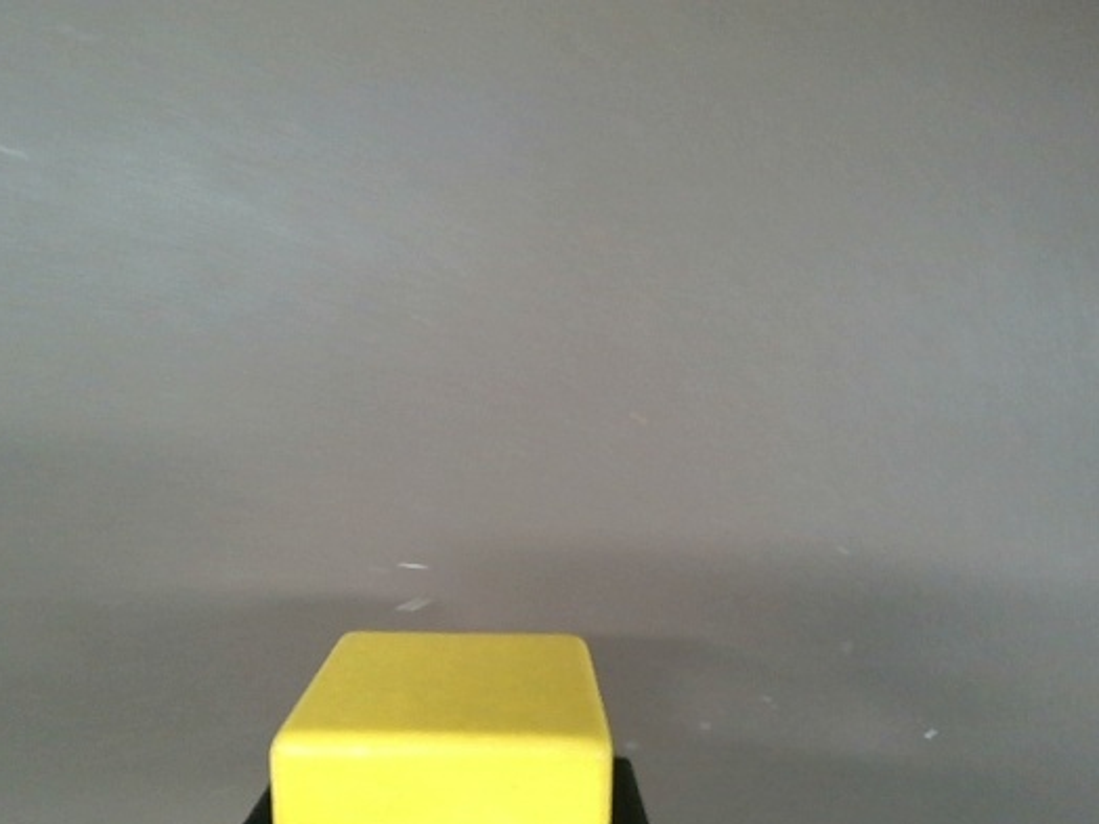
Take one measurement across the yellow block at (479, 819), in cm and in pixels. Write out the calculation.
True size ≈ 4.8 cm
Edges: (275, 819), (609, 819)
Apparent size = 609 - 275 = 334 px
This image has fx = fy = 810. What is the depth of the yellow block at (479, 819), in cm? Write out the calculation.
Depth = focal length × true size / apparent size = 810 × 4.8 / 334 = 11.6 cm
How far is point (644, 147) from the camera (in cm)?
20.3
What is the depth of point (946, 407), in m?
0.211
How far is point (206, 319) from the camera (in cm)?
21.0
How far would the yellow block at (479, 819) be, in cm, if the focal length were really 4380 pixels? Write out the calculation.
Depth = focal length × true size / apparent size = 4380 × 4.8 / 334 = 62.9 cm
